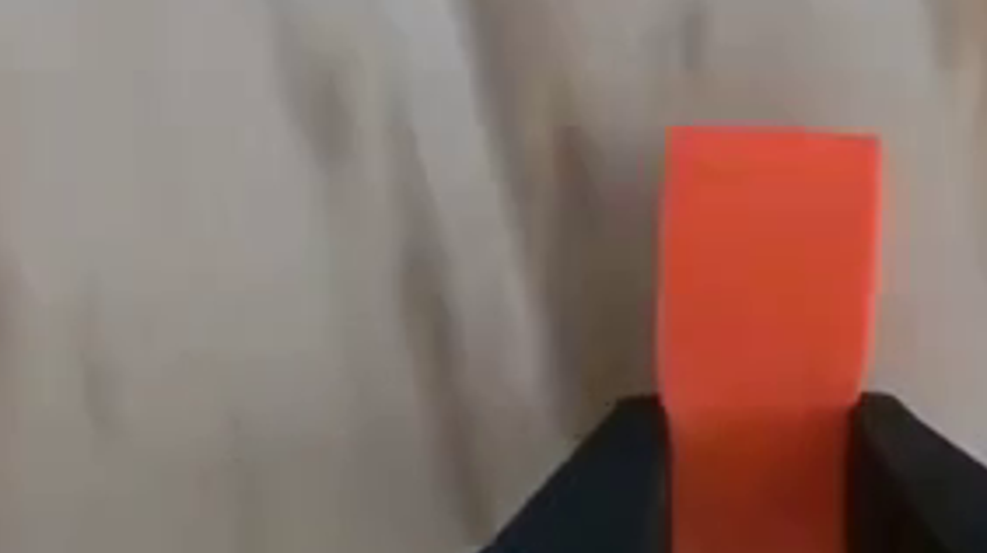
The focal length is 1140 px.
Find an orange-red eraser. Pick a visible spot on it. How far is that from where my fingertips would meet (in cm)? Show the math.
Where the fingertips would meet: at (767, 448), depth ≈ 10.9 cm
Orange-red eraser: at (771, 187), depth ≈ 9.6 cm
Ahead = object depth - fingertip depth = 9.6 - 10.9 = -1.3 cm
Right of the fingertips ≈ -0.1 cm
Down from the fingertips ≈ -2.4 cm
Straight-line distance = √(ahead² + right² + down²) = √((-1.3)² + (-0.1)² + (-2.4)²) = 2.7 cm
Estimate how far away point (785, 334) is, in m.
0.097
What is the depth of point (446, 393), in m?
0.113
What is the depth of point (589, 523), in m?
0.078
